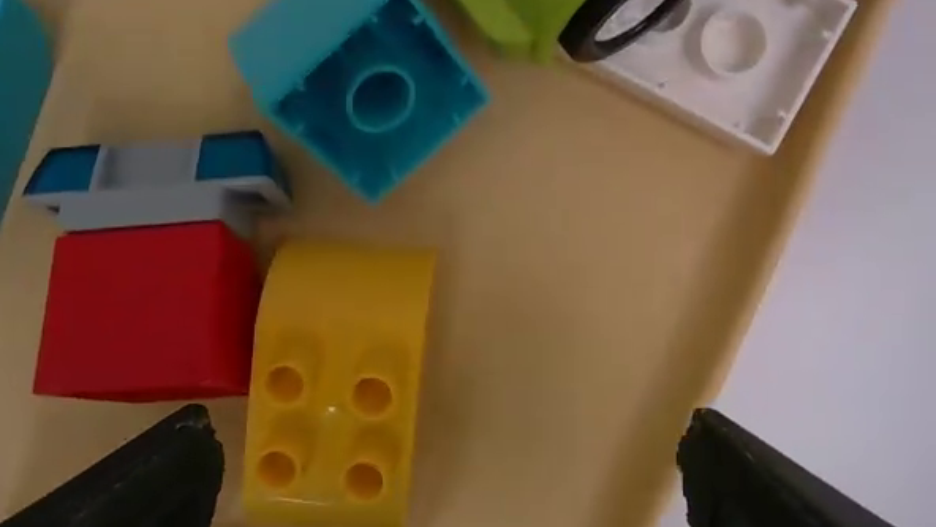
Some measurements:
**what is distance of the yellow block to the camera
Give it in cm.**
11.5 centimeters

**Give the lateral move that would center the gripper on the yellow block. Give it in cm.**
2.0 centimeters to the left

